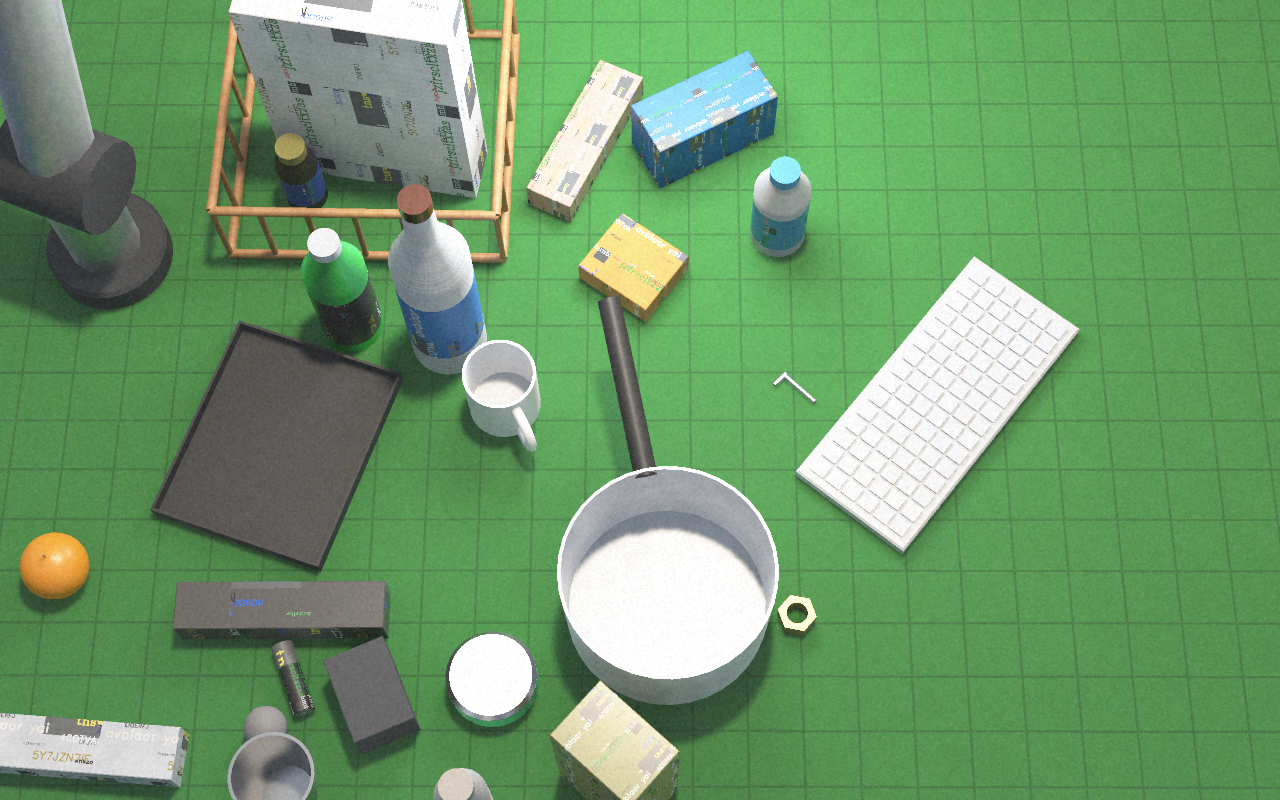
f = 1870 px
Give me the range from the camera to the bottle seen at x=299, y=173. [metres] Answer in JSON.
Answer:
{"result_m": 1.88}
What is the distance between the camera and the box seen at x=585, y=141 in metres? Answer in JSON.
Answer:
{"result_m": 1.94}
distance the nut seen at x=801, y=605 and the pot seen at x=664, y=566
[metres] Answer in JSON.
Answer:
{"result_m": 0.14}
What is the true 3D distance from the bottle seen at x=299, y=173 to the box seen at x=585, y=141 in metres? Answer in JSON.
Answer:
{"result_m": 0.30}
From this vantage point, how far off is the spot at pixel x=479, y=671 in metres? Answer in JSON.
Answer:
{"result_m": 1.73}
